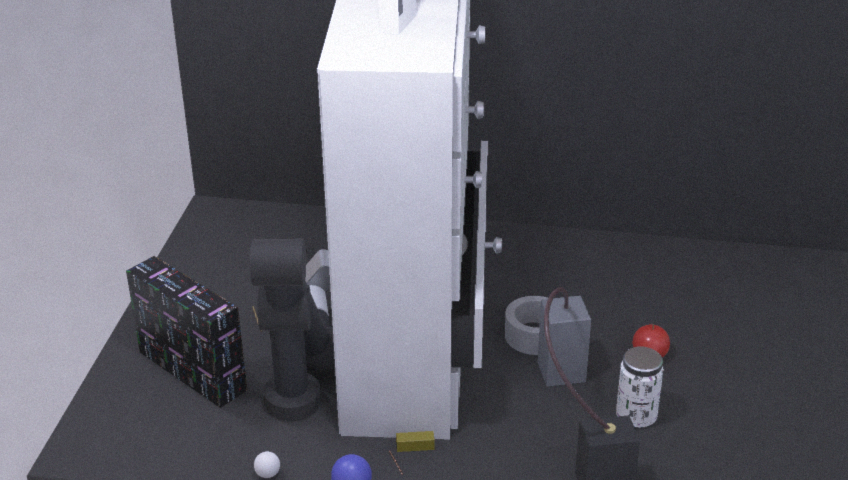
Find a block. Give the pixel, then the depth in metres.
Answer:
[415, 441], 1.985 metres

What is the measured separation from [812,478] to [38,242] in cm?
237.6

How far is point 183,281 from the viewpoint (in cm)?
207.8

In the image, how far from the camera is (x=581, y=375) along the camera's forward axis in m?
2.119

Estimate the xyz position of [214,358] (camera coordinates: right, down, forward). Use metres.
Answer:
(-0.334, 0.189, 2.025)

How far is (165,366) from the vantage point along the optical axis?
2.157m

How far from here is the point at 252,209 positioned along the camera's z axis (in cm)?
258.2

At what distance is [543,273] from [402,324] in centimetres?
56.3

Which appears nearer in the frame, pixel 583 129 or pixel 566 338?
pixel 566 338

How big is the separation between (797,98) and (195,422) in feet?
4.002

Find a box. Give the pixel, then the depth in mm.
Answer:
[188,330], 2043 mm

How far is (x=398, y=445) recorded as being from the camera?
78.24 inches

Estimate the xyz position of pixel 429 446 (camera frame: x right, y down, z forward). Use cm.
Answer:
(0.9, 32.4, 199.4)

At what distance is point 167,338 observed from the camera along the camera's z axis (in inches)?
82.94

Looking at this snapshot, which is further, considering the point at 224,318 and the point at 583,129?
the point at 583,129

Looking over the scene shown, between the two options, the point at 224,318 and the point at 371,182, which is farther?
the point at 224,318

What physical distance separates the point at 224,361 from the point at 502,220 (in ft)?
2.478

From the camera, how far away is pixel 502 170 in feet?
8.244

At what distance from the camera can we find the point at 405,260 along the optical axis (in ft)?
5.998
